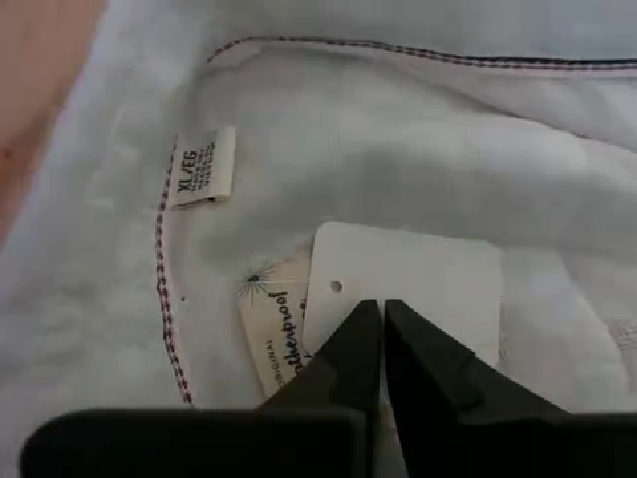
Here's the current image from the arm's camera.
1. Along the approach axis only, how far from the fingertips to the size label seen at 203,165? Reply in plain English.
In the gripper's forward direction, the gap from the tips to the size label seen at 203,165 measures 1.6 cm.
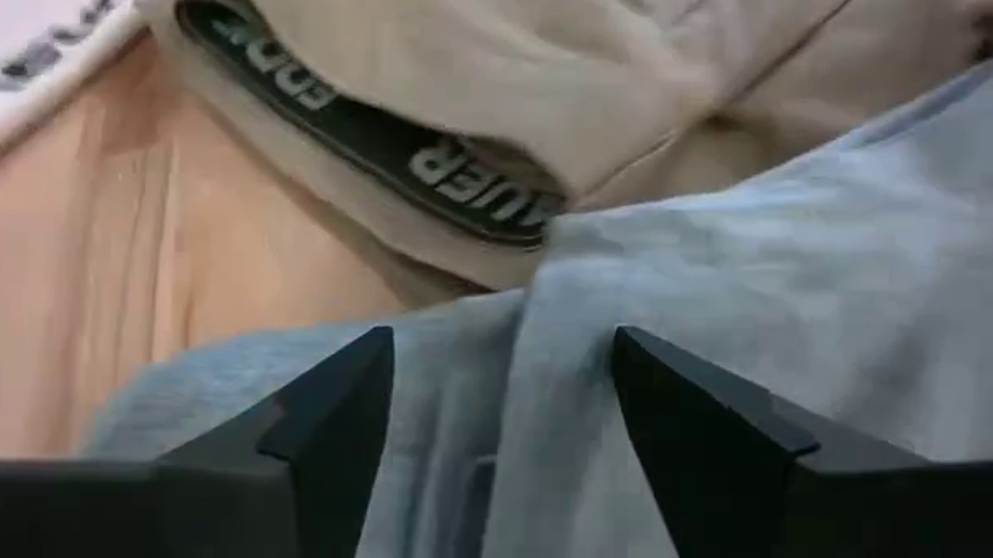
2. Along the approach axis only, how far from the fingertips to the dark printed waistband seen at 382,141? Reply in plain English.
In the gripper's forward direction, the gap from the tips to the dark printed waistband seen at 382,141 measures 10.9 cm.
